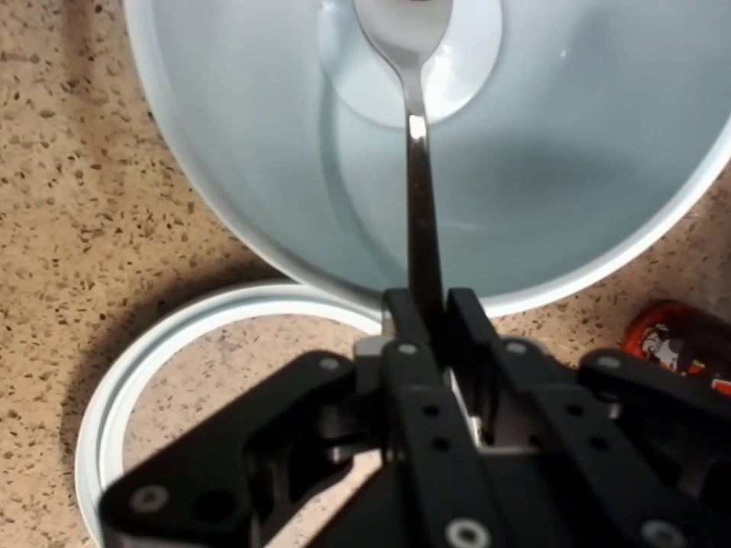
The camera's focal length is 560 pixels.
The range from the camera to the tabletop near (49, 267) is 231 mm.
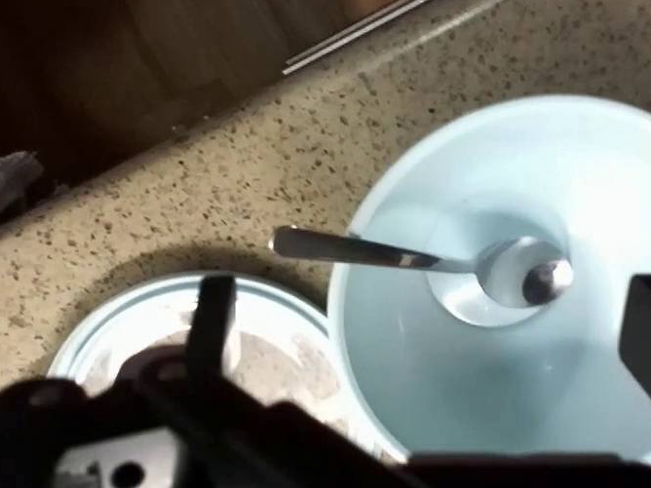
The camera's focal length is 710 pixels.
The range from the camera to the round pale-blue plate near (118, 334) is 387 mm.
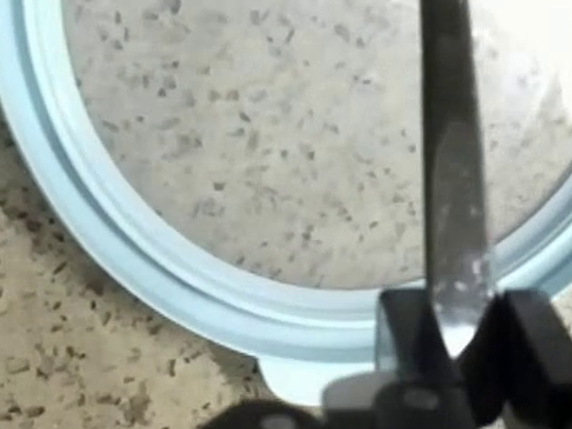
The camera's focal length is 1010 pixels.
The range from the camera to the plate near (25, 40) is 233 mm.
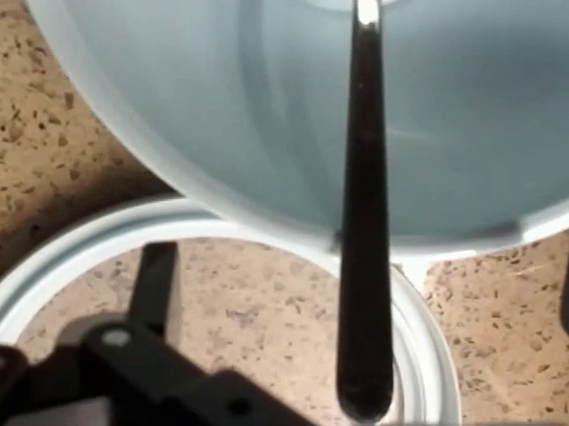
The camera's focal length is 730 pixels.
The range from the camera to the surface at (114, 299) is 254 mm.
